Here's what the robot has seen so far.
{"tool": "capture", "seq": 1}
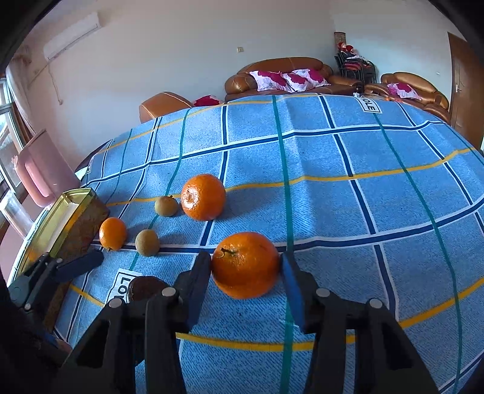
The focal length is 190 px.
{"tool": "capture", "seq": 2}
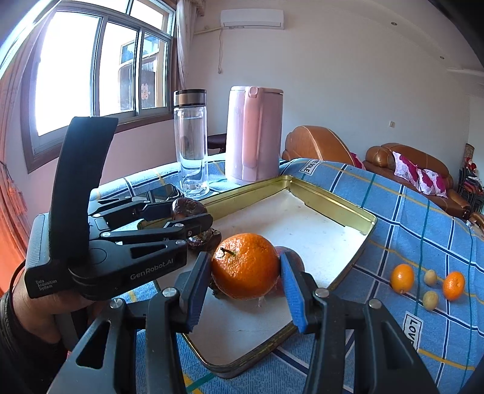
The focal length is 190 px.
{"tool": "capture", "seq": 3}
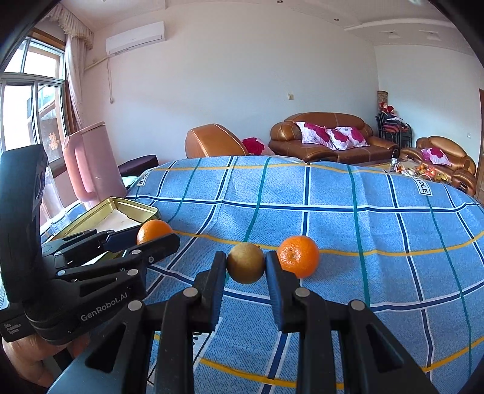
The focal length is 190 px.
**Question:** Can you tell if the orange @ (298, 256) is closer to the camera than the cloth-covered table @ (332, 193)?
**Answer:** yes

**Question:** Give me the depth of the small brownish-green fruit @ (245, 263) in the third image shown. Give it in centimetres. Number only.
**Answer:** 11.1

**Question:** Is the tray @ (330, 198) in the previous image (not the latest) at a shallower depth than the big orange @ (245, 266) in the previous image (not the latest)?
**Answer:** no

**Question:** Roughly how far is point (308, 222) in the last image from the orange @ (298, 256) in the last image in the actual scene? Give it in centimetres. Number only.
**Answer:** 10.0

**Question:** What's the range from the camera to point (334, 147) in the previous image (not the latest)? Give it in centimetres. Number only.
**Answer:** 115.0

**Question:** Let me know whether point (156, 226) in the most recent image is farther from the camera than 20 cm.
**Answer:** no

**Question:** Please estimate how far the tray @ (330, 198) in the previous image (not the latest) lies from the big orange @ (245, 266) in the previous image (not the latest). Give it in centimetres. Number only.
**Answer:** 24.6

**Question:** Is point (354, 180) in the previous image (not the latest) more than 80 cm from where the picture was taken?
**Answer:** no

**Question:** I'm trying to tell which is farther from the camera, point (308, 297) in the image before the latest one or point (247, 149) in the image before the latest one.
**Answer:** point (247, 149) in the image before the latest one

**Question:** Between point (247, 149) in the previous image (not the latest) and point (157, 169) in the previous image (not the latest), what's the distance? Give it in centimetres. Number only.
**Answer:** 24.6

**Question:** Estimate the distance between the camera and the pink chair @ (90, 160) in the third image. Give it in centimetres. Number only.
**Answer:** 31.7

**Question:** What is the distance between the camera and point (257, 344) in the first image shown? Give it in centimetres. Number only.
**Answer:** 9.7

